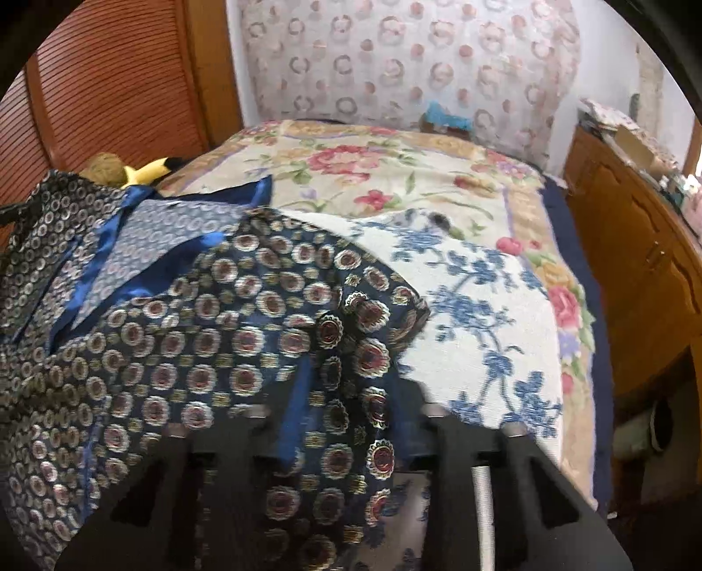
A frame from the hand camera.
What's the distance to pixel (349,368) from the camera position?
11.3 cm

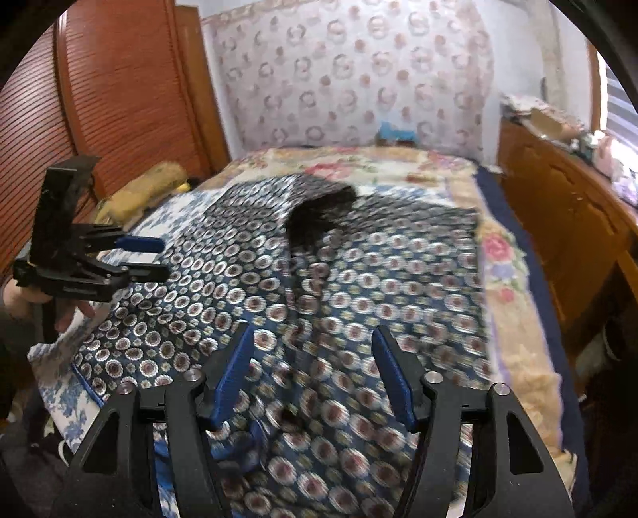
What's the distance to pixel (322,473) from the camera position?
10.1 cm

